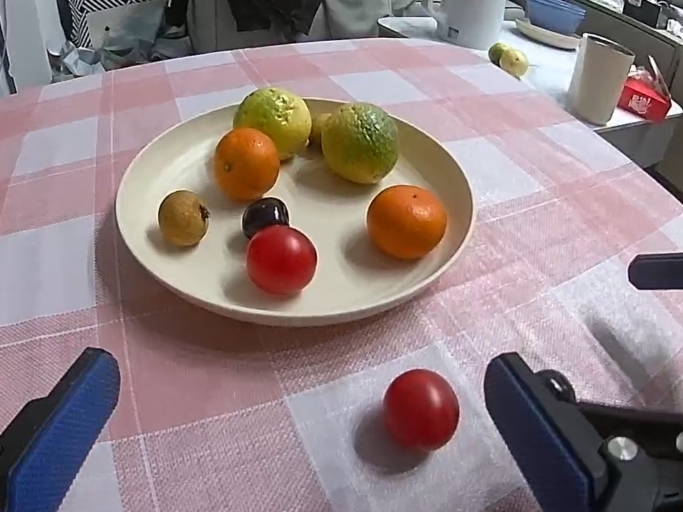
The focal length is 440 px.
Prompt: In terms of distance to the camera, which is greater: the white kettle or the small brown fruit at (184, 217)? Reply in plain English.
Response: The white kettle sits farther back.

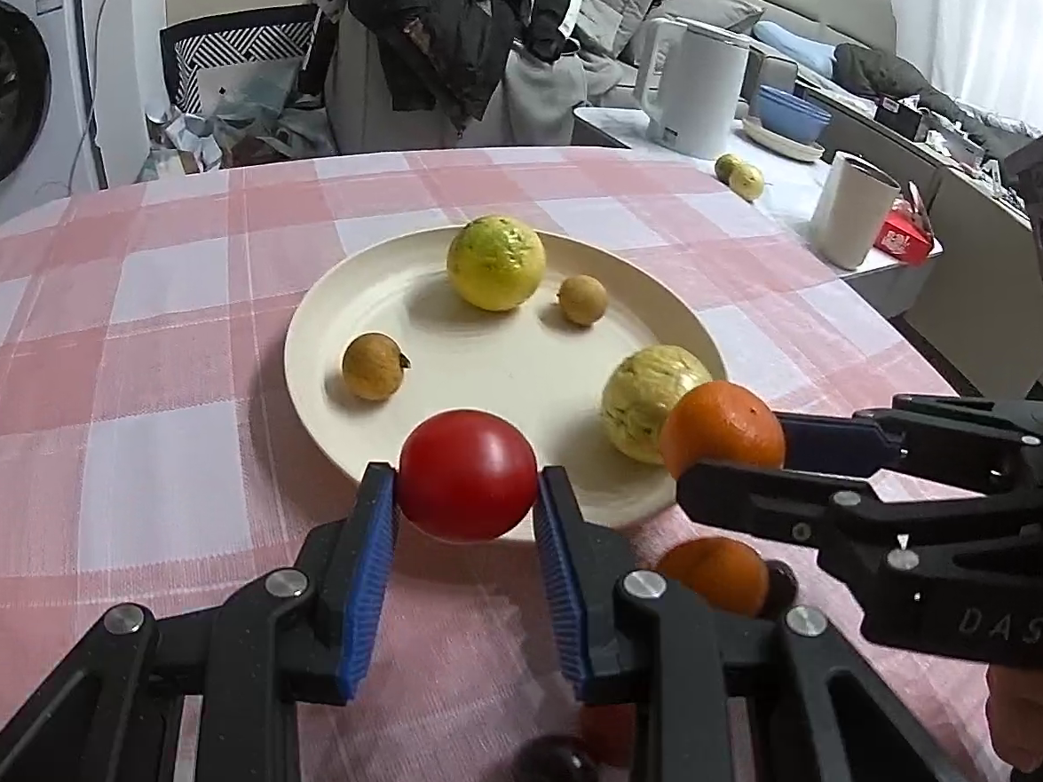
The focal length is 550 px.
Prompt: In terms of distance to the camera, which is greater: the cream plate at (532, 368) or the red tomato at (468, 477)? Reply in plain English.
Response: The cream plate sits farther back.

